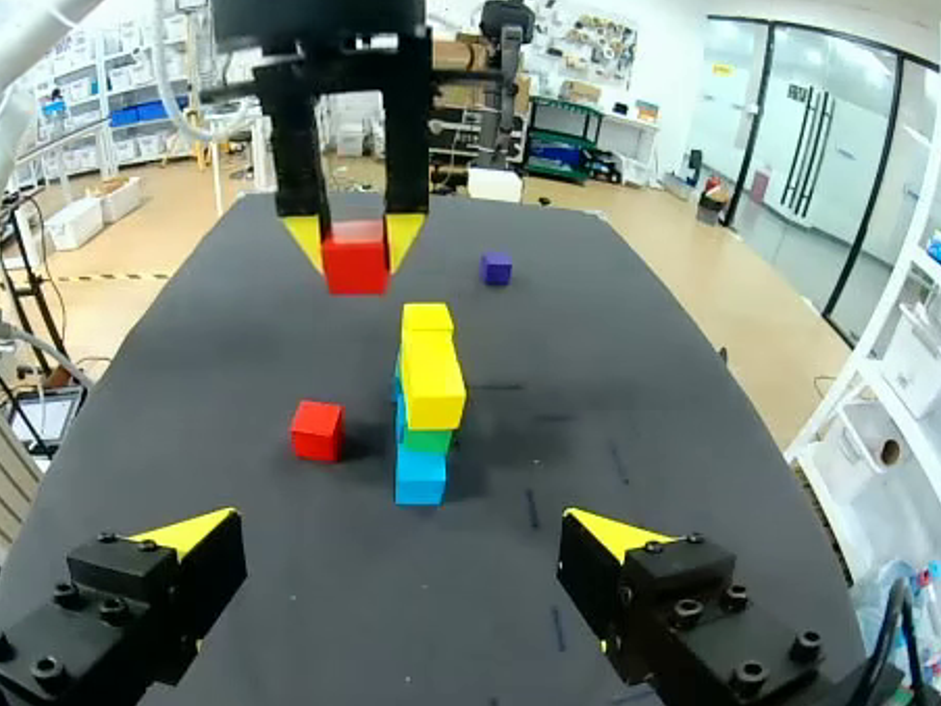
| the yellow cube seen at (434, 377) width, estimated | 34mm |
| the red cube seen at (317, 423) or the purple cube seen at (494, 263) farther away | The purple cube |
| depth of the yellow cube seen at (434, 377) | 252mm |
